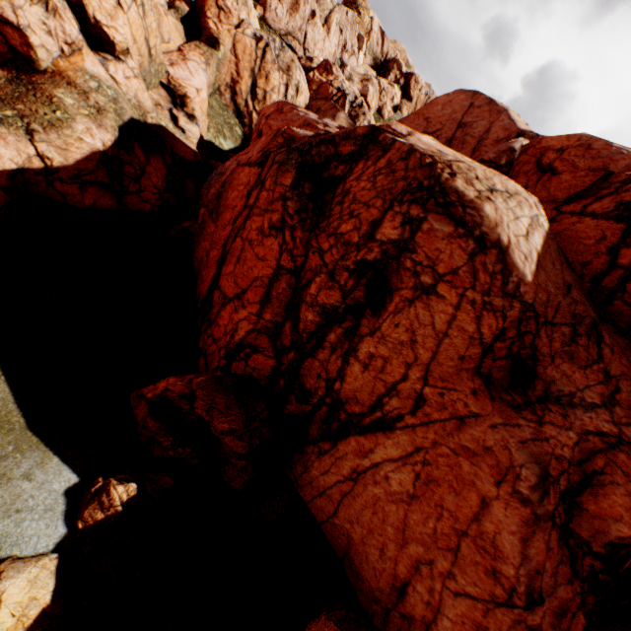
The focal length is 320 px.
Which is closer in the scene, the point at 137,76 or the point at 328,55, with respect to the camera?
the point at 137,76

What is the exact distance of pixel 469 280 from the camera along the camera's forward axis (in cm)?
952

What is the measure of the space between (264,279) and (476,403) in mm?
8226

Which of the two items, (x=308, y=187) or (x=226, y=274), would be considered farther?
(x=226, y=274)

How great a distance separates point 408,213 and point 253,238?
5.84 meters

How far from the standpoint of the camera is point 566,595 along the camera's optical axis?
881cm

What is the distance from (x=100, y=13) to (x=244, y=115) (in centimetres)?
1505

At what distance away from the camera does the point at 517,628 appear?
8.35 m

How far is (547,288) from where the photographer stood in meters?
9.70

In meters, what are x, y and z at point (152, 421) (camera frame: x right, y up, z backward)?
(-5.43, -3.53, -10.51)

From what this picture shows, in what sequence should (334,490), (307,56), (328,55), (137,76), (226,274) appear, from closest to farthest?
(334,490)
(226,274)
(137,76)
(307,56)
(328,55)

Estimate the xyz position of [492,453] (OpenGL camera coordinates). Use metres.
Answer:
(5.32, -4.13, -9.48)

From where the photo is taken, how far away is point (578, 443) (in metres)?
9.64

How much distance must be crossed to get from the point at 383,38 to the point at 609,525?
2974 inches

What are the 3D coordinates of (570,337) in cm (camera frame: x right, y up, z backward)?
(815, -71, -1009)

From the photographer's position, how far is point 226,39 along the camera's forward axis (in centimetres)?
2723

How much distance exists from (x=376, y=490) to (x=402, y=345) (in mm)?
4962

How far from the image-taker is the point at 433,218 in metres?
9.66

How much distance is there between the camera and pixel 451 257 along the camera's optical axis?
9.55 metres

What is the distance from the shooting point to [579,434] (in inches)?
380

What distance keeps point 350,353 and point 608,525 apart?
346 inches

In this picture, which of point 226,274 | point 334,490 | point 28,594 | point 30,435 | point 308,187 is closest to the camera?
point 28,594

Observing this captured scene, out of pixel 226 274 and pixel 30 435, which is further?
pixel 226 274
